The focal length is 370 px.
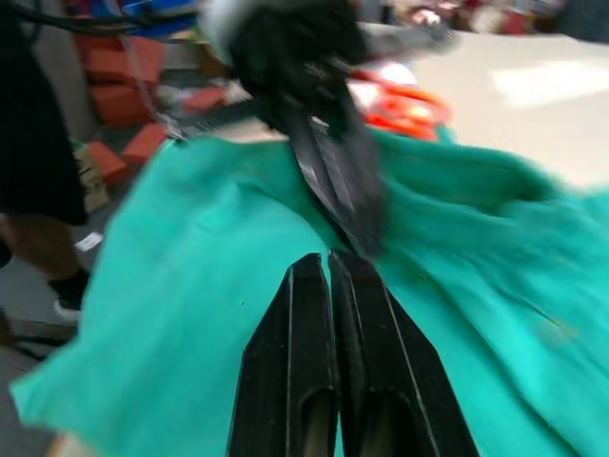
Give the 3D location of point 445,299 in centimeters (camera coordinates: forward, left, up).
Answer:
(14.3, -5.5, -2.8)

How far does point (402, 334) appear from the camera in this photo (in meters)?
0.07

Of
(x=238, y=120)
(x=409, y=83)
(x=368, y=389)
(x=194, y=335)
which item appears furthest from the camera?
(x=409, y=83)

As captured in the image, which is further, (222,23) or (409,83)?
(409,83)

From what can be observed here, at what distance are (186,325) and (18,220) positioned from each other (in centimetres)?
89.5

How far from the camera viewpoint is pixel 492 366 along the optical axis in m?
0.13

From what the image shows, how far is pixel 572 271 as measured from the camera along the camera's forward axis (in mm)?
143

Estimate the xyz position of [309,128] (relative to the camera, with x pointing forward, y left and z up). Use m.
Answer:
(0.142, -0.002, 0.037)

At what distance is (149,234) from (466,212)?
13.3 cm

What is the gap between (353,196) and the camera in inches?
5.29

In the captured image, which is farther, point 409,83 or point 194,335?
point 409,83

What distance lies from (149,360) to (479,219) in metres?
0.13

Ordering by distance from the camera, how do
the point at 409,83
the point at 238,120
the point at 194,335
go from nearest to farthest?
the point at 194,335 < the point at 238,120 < the point at 409,83

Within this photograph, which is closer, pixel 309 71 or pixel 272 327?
pixel 272 327

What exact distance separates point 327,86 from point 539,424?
143mm

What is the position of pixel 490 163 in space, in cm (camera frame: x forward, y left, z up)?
(15.8, -8.0, 2.7)

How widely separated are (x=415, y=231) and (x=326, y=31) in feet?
0.28

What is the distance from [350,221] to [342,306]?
0.06 meters

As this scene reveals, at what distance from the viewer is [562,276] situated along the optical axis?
143 mm

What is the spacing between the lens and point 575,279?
0.14 m

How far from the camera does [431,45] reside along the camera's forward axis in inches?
6.35

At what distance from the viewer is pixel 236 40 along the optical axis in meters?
0.14

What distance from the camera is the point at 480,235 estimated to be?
148mm
